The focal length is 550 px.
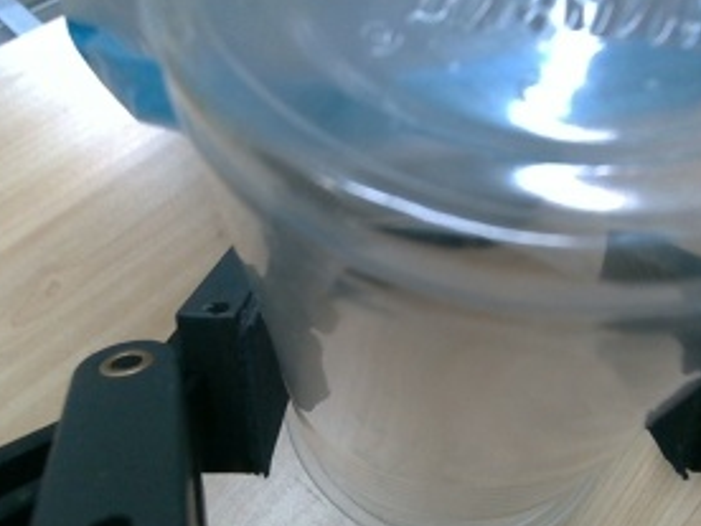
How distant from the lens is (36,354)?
0.27 m

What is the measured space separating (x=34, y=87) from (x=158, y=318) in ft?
0.68

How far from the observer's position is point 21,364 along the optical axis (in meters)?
0.27

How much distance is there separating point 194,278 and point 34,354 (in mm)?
77

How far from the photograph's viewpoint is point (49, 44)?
403 mm

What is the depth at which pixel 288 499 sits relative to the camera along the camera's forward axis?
0.731 feet

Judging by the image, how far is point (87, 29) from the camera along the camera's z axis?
0.572 feet

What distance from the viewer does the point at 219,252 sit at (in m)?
0.29

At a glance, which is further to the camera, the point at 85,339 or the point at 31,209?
the point at 31,209

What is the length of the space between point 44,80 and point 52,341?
0.20 metres

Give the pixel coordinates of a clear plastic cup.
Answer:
(478,280)

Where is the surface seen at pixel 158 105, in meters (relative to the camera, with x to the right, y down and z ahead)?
(-0.052, -0.043, 0.158)

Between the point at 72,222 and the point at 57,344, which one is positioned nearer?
the point at 57,344

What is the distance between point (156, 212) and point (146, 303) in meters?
0.06

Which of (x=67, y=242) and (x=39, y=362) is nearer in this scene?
(x=39, y=362)

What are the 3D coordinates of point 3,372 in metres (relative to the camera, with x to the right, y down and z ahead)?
(-0.155, 0.049, 0.268)

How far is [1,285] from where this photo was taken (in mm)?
295

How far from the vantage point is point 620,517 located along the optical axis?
0.20m
